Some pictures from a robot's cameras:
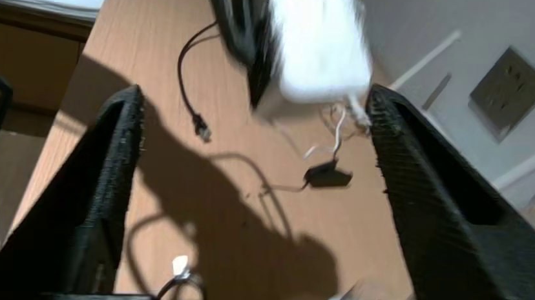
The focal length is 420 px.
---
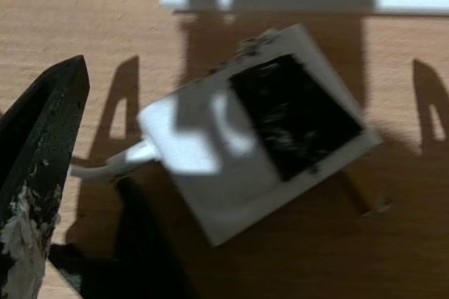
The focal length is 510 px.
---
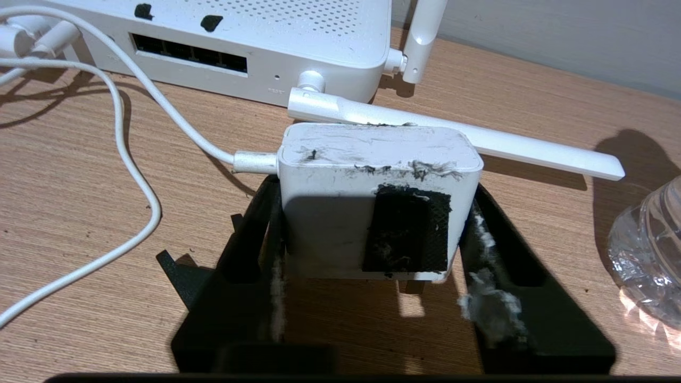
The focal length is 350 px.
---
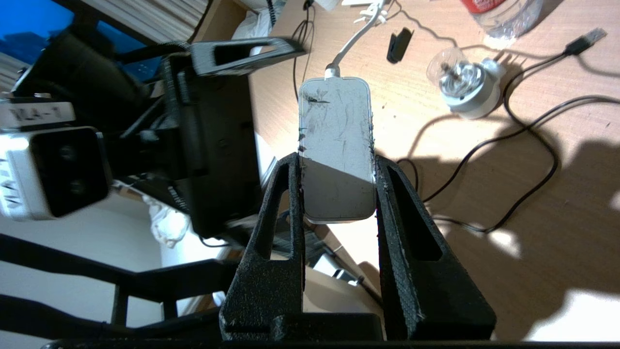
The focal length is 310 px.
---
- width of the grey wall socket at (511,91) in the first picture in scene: 10.4 cm
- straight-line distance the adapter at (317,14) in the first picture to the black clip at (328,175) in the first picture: 46.0 cm
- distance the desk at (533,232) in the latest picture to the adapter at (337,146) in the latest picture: 28.6 cm
